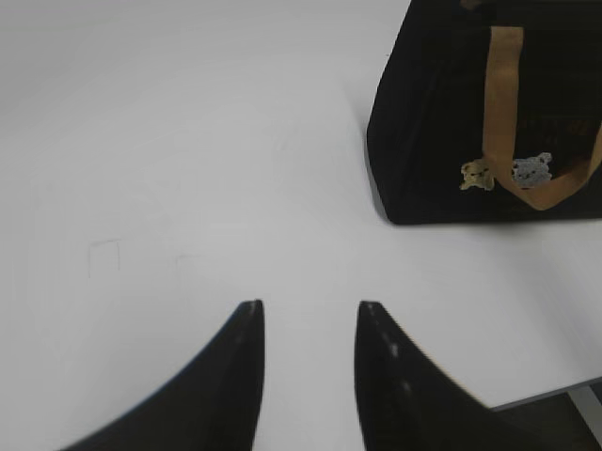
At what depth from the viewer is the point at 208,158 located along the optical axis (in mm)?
508

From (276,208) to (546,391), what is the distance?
27.1cm

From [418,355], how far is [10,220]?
1.533ft

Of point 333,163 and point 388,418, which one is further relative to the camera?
point 333,163

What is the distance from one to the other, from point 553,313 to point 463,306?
71mm

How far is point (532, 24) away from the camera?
0.30 meters

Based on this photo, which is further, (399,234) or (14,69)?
(14,69)

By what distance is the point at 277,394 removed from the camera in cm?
33.3

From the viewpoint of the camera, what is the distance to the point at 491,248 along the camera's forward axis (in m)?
0.42

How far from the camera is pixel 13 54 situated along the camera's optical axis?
0.66 meters

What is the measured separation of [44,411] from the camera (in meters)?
0.33

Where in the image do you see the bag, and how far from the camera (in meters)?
[433,113], 0.343 meters

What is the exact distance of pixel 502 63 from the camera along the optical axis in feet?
1.03

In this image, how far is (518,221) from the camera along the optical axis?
43.2 cm

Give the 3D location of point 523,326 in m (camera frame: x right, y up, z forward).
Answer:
(0.174, -0.090, 0.368)

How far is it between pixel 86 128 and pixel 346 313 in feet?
1.25

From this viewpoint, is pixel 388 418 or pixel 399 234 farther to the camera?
pixel 399 234

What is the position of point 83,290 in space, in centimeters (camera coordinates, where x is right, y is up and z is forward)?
(-18.6, -6.6, 39.3)
